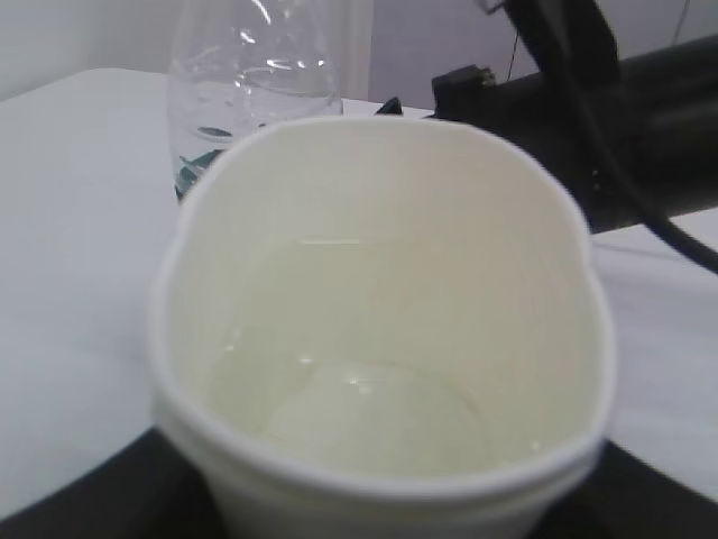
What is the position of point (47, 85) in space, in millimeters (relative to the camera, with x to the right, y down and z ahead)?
(-280, -149, 501)

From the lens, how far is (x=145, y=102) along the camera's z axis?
1.581 ft

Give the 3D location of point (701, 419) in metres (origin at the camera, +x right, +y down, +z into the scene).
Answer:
(0.131, 0.064, 0.213)

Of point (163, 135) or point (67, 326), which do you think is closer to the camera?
point (67, 326)

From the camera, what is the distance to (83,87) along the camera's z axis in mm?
508

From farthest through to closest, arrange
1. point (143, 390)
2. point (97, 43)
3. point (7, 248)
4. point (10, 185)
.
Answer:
point (97, 43) > point (10, 185) > point (7, 248) > point (143, 390)

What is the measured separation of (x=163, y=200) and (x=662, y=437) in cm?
28.3

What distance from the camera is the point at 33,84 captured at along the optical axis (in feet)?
1.630

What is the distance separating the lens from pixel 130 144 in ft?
1.328

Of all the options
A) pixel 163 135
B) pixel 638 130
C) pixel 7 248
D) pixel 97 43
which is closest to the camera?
pixel 638 130

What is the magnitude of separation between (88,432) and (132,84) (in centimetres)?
41.2

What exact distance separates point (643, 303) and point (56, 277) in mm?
285

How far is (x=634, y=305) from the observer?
0.891 feet

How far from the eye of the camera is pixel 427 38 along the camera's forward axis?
1185mm

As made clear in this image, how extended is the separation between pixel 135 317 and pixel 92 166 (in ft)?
0.553

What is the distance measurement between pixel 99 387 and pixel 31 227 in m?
0.137

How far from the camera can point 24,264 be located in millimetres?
274

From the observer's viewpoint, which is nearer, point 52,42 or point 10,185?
point 10,185

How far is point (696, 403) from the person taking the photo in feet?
0.721

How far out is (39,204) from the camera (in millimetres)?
324

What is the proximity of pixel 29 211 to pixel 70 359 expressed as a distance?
0.135m

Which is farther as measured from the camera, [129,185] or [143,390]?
[129,185]

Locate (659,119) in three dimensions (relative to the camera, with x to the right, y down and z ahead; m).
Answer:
(0.095, -0.041, 0.176)
